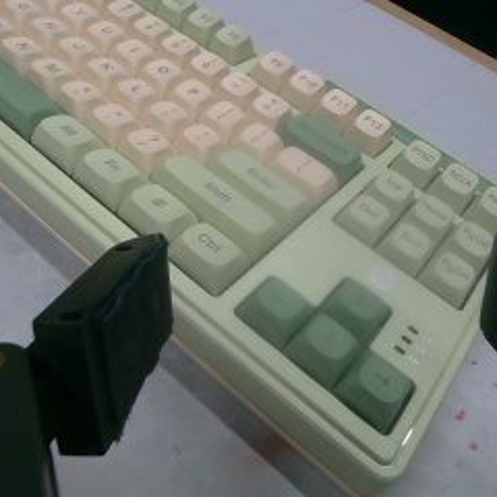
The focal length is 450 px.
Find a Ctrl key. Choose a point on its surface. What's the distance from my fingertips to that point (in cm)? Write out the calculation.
Where the fingertips would meet: pixel (326, 283), depth: about 11.2 cm
Ctrl key: pixel (210, 259), depth: about 14.1 cm
Forward = object depth - fingertip depth = 14.1 - 11.2 = 2.9 cm
Right of the fingertips: about -3.4 cm
Down from the fingertips: about -0.5 cm
Total distance = sqrt(forward^2 + right^2 + down^2) = sqrt(2.9^2 + (-3.4)^2 + (-0.5)^2) = 4.5 cm
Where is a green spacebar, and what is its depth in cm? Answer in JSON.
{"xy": [7, 94], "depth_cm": 16.7}
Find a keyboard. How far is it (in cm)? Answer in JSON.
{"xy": [154, 127], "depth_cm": 17.9}
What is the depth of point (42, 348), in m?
0.067
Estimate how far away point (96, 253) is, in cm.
14.9
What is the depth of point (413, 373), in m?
0.140
